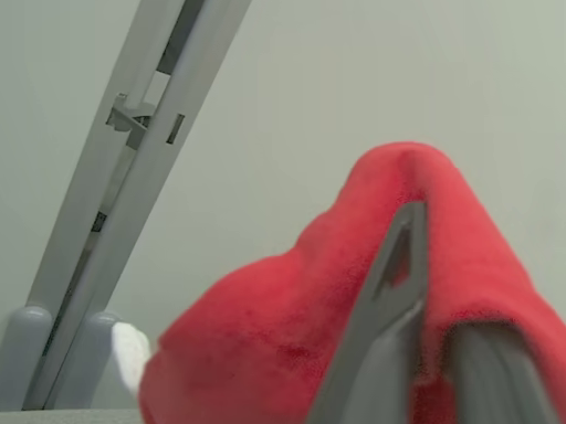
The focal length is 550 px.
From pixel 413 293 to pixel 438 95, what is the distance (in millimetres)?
595

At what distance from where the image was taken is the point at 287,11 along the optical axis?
1.776ft

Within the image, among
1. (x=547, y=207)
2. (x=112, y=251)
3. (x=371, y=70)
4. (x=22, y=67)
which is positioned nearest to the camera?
(x=22, y=67)

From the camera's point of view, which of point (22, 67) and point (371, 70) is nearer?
point (22, 67)

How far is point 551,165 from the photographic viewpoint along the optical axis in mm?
742

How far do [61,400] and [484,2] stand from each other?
0.687 metres

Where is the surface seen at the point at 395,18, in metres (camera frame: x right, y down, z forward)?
(0.118, -0.209, 0.565)

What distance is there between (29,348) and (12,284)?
3.33 inches

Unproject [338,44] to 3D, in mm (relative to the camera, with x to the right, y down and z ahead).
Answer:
(58, -178, 570)

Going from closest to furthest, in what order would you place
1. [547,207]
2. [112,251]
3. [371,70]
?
[371,70] < [112,251] < [547,207]

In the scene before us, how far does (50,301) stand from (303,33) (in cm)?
40.5

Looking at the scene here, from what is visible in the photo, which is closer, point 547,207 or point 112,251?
point 112,251

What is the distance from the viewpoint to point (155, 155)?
609 mm

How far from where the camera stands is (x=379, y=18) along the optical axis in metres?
0.562

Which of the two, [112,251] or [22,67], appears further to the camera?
[112,251]

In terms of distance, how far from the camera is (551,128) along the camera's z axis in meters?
0.701

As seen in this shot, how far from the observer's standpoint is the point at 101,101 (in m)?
0.563

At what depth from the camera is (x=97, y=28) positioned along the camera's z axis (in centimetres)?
52.2

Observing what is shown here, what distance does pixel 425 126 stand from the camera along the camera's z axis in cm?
65.2

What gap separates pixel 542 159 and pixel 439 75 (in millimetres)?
239

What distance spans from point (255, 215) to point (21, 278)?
0.250 meters

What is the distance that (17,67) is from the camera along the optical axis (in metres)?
0.529

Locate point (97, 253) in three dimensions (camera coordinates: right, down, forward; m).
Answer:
(-0.197, 0.044, 0.662)
